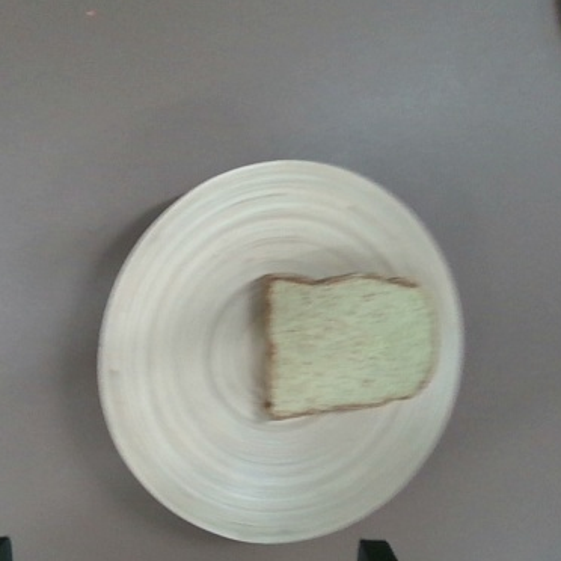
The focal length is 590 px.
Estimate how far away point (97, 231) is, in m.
0.45
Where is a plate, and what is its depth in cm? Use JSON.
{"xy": [187, 377], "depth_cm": 46.8}
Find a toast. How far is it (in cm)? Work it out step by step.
Position in the image: (347, 344)
Opposite edges: (268, 347), (436, 342)
Apparent size = √((436 - 268)² + (347 - 342)²) = 168 px
Physical size ≈ 14.4 cm
Distance from the camera = focal length × physical size / apparent size = 590 × 14.4 / 168 = 50.6 cm
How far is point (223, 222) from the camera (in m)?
0.45
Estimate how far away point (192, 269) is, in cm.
45.1
